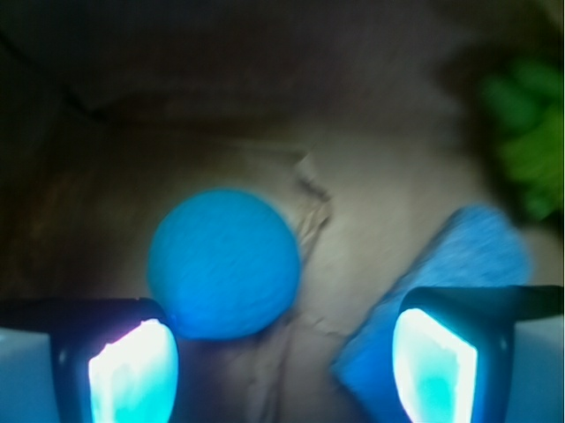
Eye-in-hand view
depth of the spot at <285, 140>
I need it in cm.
11 cm.
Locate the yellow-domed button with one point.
Yellow-domed button not found.
